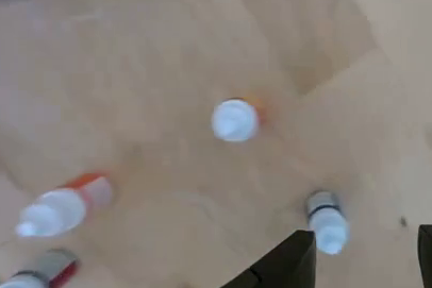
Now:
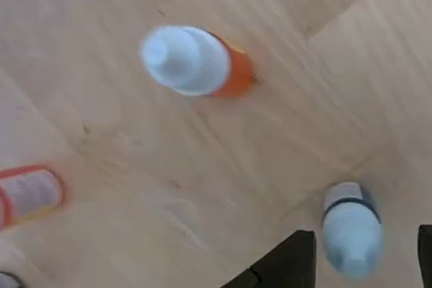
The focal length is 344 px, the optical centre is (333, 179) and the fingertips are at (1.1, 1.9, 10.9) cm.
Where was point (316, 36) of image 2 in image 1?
[307, 95]
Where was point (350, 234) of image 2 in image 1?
[329, 231]
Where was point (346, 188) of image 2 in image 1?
[323, 197]
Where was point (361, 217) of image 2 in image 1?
[334, 218]
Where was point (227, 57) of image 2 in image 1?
[255, 114]
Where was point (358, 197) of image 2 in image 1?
[331, 203]
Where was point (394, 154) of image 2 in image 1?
[354, 173]
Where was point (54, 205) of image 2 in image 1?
[109, 202]
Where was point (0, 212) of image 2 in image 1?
[85, 210]
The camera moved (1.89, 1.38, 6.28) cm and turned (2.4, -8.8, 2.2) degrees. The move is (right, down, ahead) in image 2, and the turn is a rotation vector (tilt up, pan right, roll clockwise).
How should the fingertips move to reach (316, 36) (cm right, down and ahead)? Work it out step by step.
In image 1: (307, 95)
Lens distortion: small
With the camera's turn undone = (307, 95) rotated by (-2.4, 8.8, -2.2) degrees = (357, 110)
Disparity in y = 110 − 36 = 74 px
Pixels from centre = 110 − 179 = -69 px
Depth = (focal length × move down − pixels from centre × move ahead) ÷ disparity = (344 × 1.38 − (-69) × 6.28) ÷ 74 = (474.72 − (-433.32)) ÷ 74 = 908.04 ÷ 74 = 12.3 cm
Right of the camera = (x − centre x) × depth ÷ focal length = (316 − 333) × 12.3 ÷ 344 = -0.6 cm
Down from the camera = (y − centre y) × depth ÷ focal length = (36 − 179) × 12.3 ÷ 344 = -5.1 cm
From the fingertips = (right, down, depth) − fingertips = (-0.6, -5.1, 12.3) − (1.1, 1.9, 10.9) = (-1.7, -7.0, 1.4) cm
Between the fingers? no
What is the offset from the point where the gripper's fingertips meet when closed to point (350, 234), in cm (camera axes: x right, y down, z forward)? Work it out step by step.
In image 1: (329, 231)
Lens distortion: small
With the camera's turn undone = (329, 231) rotated by (-2.4, 8.8, -2.2) degrees = (385, 246)
Disparity in x = 385 − 350 = 35 px
Pixels from centre = 385 − 333 = 52 px
Depth = (focal length × move right − pixels from centre × move ahead) ÷ disparity = (344 × 1.89 − 52 × 6.28) ÷ 35 = (650.16 − 326.56) ÷ 35 = 323.6 ÷ 35 = 9.2 cm
Right of the camera = (x − centre x) × depth ÷ focal length = (350 − 333) × 9.2 ÷ 344 = 0.5 cm
Down from the camera = (y − centre y) × depth ÷ focal length = (234 − 179) × 9.2 ÷ 344 = 1.5 cm
From the fingertips = (right, down, depth) − fingertips = (0.5, 1.5, 9.2) − (1.1, 1.9, 10.9) = (-0.6, -0.4, -1.7) cm
Between the fingers? yes
